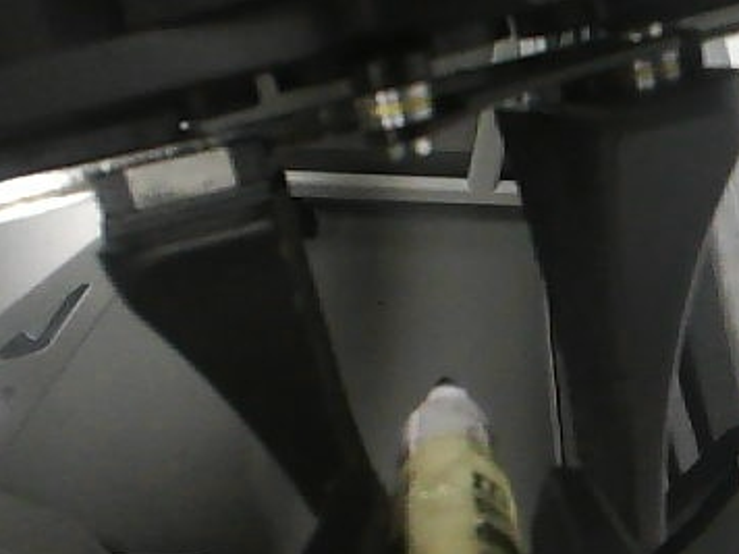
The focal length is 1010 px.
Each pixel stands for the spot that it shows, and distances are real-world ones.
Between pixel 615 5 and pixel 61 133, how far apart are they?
0.230 ft

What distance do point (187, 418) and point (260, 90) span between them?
1.207 m

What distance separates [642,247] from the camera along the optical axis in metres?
0.150

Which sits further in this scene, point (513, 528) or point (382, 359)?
point (382, 359)

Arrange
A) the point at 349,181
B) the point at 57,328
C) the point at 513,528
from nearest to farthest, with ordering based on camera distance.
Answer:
the point at 513,528, the point at 57,328, the point at 349,181

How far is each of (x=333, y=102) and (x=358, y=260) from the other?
128.9cm

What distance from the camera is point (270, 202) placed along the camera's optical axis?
0.136 m

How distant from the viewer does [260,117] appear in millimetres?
128

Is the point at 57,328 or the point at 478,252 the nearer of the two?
the point at 57,328

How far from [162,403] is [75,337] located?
2.724ft

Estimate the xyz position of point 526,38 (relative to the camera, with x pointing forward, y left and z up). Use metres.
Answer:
(0.135, -0.021, 0.032)

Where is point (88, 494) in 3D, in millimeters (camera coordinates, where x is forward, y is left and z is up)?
(1250, 330, -258)

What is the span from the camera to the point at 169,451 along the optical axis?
4.190 feet

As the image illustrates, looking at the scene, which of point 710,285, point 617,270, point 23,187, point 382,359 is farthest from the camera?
point 382,359

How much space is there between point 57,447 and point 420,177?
22.16 inches

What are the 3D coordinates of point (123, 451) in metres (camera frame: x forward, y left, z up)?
(1.281, 0.297, -0.213)

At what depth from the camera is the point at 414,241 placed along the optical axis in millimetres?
1372

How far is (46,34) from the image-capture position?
166 mm

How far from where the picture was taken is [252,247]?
136mm

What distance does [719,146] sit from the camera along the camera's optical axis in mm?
145

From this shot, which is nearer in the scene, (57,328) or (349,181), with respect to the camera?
(57,328)

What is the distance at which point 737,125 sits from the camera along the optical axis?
0.470 ft
